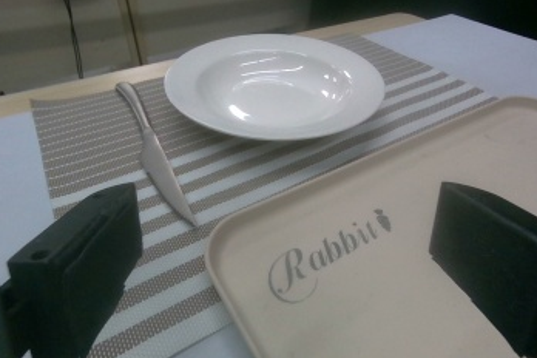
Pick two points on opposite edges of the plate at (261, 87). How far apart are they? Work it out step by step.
True span ~ 20.2 cm
Edges: (165, 87), (383, 87)
Apparent span = 383 - 165 = 218 px
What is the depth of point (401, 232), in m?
0.228
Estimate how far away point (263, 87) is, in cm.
36.5
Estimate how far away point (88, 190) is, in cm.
25.7
